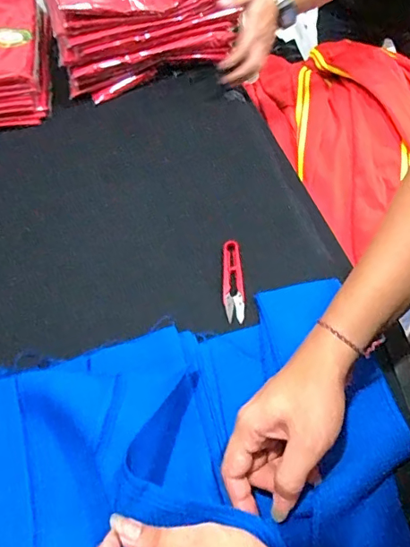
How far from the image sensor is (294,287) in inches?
22.08

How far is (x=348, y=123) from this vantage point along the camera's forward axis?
97.0 cm

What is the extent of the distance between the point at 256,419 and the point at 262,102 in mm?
789

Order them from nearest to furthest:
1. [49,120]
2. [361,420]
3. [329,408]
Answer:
1. [329,408]
2. [361,420]
3. [49,120]

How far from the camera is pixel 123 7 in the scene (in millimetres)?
750

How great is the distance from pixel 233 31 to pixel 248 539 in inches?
29.27

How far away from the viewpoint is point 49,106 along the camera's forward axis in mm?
813

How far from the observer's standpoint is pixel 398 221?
0.407m

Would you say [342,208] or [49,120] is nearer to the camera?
[49,120]

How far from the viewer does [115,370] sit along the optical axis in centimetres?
51.9

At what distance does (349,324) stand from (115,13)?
0.613 metres

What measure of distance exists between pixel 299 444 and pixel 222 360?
0.152 meters

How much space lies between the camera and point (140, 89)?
0.837 metres

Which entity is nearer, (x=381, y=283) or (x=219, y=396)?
(x=381, y=283)

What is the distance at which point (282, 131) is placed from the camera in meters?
1.018

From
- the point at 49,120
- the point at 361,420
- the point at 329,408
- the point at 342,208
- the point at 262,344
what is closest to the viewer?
the point at 329,408

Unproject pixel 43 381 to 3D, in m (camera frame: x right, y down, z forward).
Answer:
(-0.153, 0.101, 0.519)

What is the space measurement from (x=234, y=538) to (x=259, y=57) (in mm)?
647

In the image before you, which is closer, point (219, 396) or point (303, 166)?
point (219, 396)

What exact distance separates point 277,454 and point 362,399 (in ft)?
0.320

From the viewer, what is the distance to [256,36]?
73.4cm

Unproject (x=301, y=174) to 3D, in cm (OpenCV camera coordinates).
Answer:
(18.7, -19.3, 93.9)

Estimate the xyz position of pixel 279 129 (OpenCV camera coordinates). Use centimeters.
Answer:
(15.9, -30.5, 101.8)
